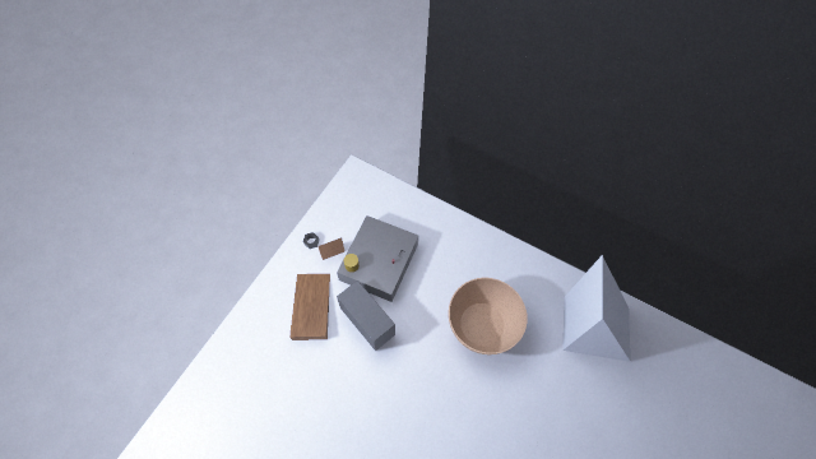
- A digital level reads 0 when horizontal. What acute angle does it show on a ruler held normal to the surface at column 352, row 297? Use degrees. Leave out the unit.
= 90
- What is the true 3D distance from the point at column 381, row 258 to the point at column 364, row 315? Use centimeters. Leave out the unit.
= 11.8
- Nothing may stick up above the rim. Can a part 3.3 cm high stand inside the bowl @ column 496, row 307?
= yes
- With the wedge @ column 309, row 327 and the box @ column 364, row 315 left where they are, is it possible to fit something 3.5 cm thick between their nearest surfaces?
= no
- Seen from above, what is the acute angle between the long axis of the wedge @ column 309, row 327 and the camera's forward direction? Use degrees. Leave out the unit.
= 4
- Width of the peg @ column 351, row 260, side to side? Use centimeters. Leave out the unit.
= 2.5
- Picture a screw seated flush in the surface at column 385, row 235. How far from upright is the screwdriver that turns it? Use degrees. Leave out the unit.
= 0
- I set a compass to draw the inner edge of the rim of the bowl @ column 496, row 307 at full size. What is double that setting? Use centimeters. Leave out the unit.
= 12.4
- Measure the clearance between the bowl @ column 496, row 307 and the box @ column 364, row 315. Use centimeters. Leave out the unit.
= 8.7
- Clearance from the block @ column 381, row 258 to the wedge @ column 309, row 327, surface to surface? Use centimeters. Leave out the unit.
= 1.6
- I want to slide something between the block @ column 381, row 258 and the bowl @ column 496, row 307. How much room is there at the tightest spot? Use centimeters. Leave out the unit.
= 9.8
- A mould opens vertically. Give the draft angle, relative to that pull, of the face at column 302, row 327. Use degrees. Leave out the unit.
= 79
